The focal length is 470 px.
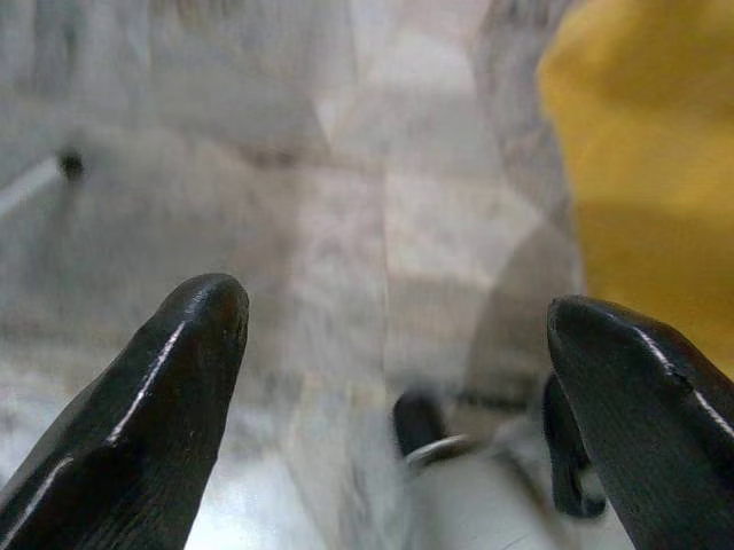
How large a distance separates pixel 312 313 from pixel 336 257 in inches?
3.37

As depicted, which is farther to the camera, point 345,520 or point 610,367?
point 345,520

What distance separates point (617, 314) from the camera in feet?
0.27

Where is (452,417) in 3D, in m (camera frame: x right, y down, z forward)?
(0.111, 0.191, 0.625)

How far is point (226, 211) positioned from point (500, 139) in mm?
410

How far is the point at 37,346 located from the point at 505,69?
2.543ft

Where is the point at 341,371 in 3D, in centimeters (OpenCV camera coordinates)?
(-4.0, 13.0, 63.3)

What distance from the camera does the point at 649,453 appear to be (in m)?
0.07

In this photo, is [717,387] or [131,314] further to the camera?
[131,314]

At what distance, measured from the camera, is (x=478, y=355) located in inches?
25.05

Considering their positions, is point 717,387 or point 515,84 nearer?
point 717,387

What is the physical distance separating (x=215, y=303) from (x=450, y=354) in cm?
58.0

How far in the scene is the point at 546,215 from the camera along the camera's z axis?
660mm

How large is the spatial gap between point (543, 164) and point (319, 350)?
416 millimetres

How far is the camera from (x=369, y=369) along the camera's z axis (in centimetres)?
63.4

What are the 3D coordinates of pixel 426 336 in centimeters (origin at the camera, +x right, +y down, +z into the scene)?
(7.7, 8.3, 64.0)

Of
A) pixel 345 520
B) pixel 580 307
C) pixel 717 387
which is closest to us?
pixel 717 387

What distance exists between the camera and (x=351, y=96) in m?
0.68

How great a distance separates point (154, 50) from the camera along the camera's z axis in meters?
0.70

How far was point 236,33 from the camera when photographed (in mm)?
693

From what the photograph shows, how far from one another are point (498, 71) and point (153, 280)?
58.5 centimetres

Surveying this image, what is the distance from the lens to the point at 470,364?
0.64 m

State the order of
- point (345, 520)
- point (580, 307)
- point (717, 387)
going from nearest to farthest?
point (717, 387) → point (580, 307) → point (345, 520)
